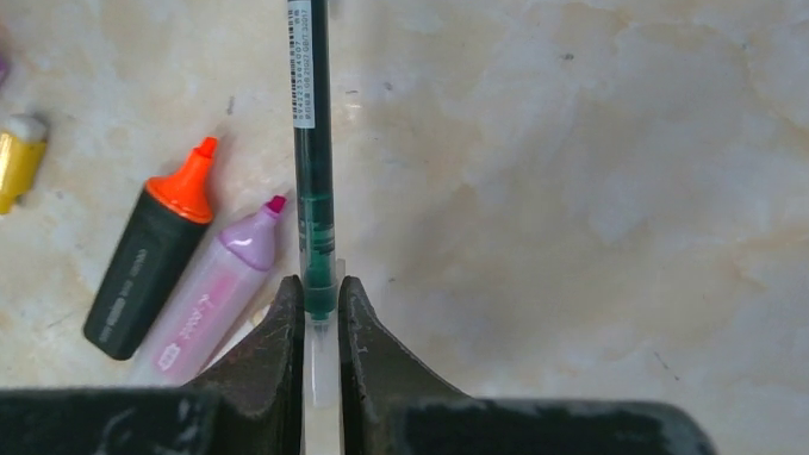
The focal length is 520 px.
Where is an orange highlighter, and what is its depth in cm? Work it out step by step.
Position in the image: (170, 218)
Edges: (126, 229), (188, 260)
Apparent size = √((188 − 126)² + (260 − 229)²) = 69 px
Physical size ≈ 2.5 cm
Depth = focal length × physical size ÷ apparent size = 520 × 2.5 ÷ 69 = 18.8 cm
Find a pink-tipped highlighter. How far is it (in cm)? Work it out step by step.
Position in the image: (201, 311)
Edges: (189, 276), (241, 312)
Apparent size = √((241 − 189)² + (312 − 276)²) = 63 px
Physical size ≈ 2.3 cm
Depth = focal length × physical size ÷ apparent size = 520 × 2.3 ÷ 63 = 19.0 cm
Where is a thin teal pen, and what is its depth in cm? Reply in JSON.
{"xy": [313, 39], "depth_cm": 12.4}
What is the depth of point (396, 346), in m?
0.095
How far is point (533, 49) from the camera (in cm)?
15.6
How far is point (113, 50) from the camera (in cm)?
18.8
